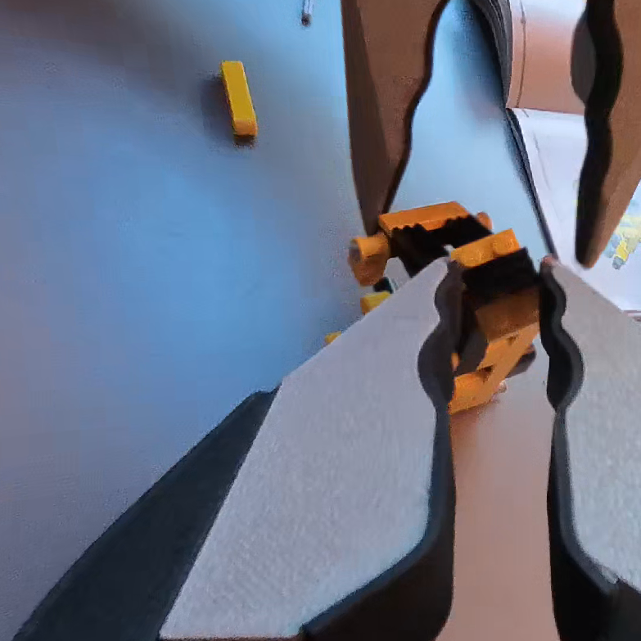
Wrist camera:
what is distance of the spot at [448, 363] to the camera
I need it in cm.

11.4 cm.

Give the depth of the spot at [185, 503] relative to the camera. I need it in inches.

3.3 in.

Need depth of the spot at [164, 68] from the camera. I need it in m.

0.292 m.

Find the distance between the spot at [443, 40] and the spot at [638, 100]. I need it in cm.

19.6 cm.

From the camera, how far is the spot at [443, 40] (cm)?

32.8 cm.

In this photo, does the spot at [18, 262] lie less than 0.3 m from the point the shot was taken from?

Yes.

